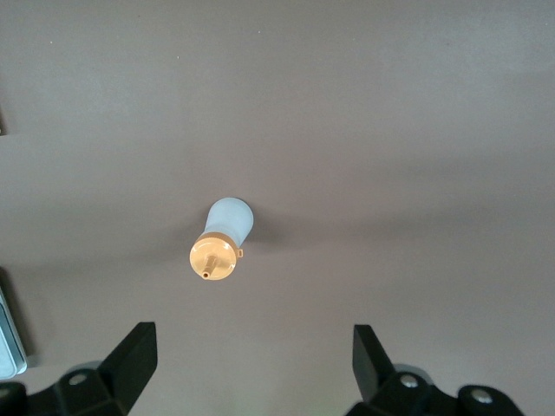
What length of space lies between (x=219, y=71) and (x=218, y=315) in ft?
1.29

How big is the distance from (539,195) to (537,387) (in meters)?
0.38

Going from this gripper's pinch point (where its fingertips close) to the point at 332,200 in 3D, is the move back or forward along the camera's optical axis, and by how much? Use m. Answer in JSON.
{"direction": "forward", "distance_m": 0.358}

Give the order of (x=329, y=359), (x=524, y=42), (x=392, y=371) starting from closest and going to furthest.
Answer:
(x=392, y=371) → (x=524, y=42) → (x=329, y=359)

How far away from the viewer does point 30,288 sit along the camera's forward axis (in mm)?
563

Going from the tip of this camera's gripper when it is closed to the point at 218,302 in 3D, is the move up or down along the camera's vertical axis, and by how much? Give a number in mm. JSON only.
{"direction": "down", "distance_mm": 99}

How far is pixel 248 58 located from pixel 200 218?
248mm

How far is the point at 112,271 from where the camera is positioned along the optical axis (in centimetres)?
55.5

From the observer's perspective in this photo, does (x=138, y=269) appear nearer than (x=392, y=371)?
No

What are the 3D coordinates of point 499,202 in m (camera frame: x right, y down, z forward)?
(0.346, -0.011, 0.523)

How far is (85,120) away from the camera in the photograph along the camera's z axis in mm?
489

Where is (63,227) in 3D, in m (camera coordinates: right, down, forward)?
(-0.347, 0.029, 0.534)

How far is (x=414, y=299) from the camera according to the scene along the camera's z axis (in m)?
0.57

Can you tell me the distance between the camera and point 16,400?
9.9 cm

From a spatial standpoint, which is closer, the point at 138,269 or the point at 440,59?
the point at 440,59

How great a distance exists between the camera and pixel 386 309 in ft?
1.89

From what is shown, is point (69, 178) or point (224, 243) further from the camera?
point (69, 178)

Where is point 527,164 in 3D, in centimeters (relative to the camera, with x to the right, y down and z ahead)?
(37.8, -6.9, 50.7)

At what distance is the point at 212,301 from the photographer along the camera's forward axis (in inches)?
22.44

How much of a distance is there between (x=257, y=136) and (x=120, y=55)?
0.723 feet

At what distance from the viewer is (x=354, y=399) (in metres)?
0.63

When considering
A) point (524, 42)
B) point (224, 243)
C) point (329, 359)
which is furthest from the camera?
point (329, 359)

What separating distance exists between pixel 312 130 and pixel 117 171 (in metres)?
0.30

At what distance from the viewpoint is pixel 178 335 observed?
589mm

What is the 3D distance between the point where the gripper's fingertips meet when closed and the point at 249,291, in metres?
0.41

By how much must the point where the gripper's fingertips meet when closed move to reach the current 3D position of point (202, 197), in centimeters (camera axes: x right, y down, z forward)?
(-10.9, -7.9, 35.6)

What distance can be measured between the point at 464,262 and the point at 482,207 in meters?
0.10
